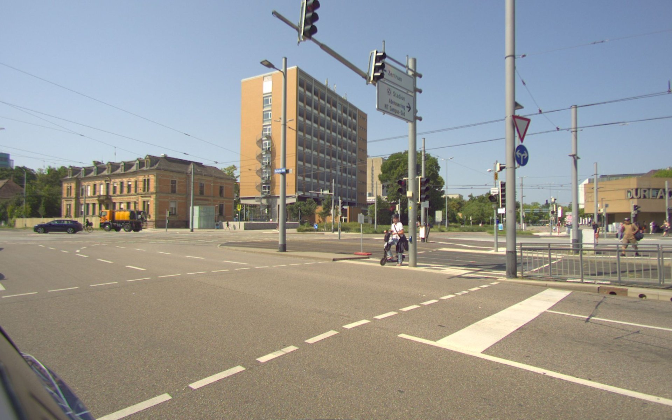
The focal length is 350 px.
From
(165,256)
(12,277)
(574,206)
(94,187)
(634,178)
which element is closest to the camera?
(12,277)

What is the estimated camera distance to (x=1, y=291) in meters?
6.98

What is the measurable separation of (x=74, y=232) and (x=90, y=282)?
41.4 meters

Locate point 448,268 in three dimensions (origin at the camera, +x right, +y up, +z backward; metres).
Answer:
(3.87, -1.92, -11.45)

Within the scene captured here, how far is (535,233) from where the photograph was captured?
5118cm

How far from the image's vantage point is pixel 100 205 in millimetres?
76504

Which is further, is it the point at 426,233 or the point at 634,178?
the point at 634,178

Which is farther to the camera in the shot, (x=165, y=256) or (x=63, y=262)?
(x=165, y=256)

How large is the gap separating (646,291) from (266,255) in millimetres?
12574

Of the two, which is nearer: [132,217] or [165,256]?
[165,256]

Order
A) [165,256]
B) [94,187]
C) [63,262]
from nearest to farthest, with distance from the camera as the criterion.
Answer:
[63,262]
[165,256]
[94,187]

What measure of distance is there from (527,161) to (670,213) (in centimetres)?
5406

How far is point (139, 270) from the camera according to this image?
969 centimetres

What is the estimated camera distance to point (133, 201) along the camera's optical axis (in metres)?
69.8

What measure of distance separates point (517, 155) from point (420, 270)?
4224 millimetres

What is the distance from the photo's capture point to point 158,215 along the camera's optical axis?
65797 mm

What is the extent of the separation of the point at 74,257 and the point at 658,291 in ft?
59.0

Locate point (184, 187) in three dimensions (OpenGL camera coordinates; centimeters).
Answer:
(-2969, 424, -7076)

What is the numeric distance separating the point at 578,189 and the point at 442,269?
11.1 m

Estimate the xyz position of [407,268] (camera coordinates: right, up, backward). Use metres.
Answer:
(2.44, -1.86, -11.09)

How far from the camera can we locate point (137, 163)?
69.5 meters

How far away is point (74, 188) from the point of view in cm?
7990

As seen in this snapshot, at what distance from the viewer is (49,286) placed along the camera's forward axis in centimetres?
750
